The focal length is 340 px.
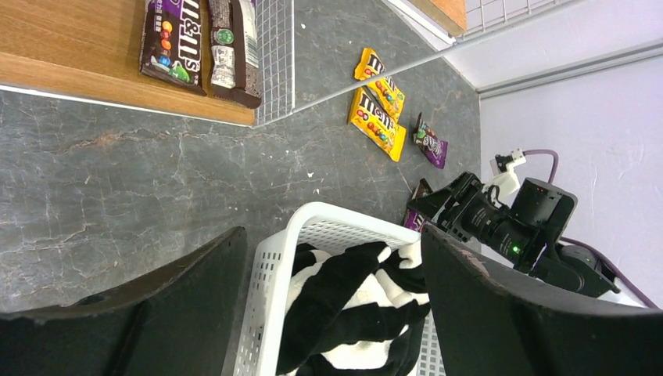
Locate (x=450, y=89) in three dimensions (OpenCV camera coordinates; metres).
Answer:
(0.269, -0.235, 0.798)

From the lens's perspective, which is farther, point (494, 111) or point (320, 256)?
point (494, 111)

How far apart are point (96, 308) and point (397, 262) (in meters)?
0.43

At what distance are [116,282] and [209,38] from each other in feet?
0.79

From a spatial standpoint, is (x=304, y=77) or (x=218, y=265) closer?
(x=218, y=265)

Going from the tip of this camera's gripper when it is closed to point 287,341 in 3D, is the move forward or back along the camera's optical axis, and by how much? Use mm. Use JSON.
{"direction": "forward", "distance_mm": 154}

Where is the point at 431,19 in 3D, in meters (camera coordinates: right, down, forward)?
(0.055, -0.099, 0.196)

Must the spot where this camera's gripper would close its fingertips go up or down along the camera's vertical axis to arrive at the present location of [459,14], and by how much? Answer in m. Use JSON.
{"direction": "up", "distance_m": 0.127}

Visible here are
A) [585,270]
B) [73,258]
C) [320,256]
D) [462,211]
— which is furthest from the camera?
[462,211]

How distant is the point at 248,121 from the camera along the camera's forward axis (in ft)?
1.22

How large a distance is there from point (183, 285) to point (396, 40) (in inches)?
25.14

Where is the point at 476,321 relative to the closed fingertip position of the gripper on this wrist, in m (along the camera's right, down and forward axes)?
(0.039, 0.016, -0.060)

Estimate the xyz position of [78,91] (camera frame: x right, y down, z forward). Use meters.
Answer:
(-0.201, -0.076, 0.260)

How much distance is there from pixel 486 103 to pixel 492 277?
99.4 centimetres

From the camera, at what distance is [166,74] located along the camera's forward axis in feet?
0.94

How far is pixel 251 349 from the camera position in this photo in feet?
0.97

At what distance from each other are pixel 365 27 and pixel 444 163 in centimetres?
31.1

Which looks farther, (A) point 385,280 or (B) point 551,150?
(B) point 551,150

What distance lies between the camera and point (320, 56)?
0.48 m

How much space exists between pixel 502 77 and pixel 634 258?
20.16 inches

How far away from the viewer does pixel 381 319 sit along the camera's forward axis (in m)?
0.35

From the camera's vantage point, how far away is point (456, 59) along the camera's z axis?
814 mm

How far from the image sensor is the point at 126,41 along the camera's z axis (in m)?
0.29

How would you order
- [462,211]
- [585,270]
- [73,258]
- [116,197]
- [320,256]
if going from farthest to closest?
[462,211], [585,270], [320,256], [116,197], [73,258]

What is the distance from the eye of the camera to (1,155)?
0.24 metres

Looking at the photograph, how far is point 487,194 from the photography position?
528 mm

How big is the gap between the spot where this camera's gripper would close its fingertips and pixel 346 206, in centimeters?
34.9
